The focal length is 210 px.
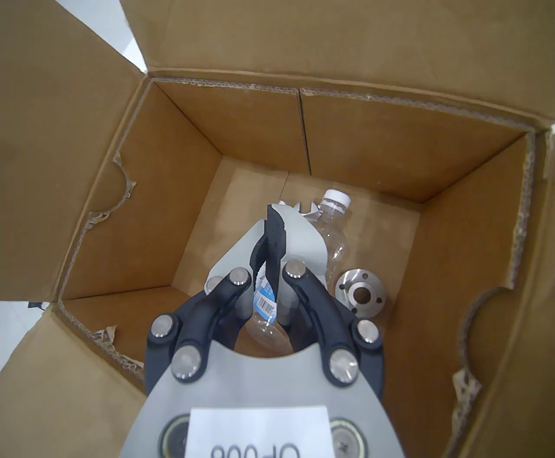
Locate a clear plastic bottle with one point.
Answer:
(333, 225)

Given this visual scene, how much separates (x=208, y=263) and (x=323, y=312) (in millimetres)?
259

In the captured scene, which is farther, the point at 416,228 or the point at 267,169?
the point at 267,169

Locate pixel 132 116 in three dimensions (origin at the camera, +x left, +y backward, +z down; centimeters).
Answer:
(12.9, -19.2, -10.0)

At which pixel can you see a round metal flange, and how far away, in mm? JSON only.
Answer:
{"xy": [361, 294], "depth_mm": 234}

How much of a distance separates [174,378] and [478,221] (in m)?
0.188

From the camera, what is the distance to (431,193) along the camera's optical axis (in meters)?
0.207

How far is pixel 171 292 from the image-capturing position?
28.6 centimetres

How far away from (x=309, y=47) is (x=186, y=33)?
0.097 m

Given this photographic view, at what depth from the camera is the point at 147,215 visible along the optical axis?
23.8cm

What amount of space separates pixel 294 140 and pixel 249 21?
0.105m

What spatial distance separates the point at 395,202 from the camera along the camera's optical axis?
25.0cm

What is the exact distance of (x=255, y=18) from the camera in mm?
121

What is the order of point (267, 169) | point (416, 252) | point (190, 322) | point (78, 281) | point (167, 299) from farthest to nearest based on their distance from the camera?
point (267, 169)
point (167, 299)
point (416, 252)
point (78, 281)
point (190, 322)

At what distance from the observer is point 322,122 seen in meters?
0.166

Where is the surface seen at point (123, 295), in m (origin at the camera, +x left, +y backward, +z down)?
(0.159, -0.223, 0.081)

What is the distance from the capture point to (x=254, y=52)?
138 millimetres

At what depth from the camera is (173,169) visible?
0.830ft

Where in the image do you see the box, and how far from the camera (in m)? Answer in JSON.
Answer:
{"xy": [367, 143], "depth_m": 0.171}

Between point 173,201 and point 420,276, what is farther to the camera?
point 173,201
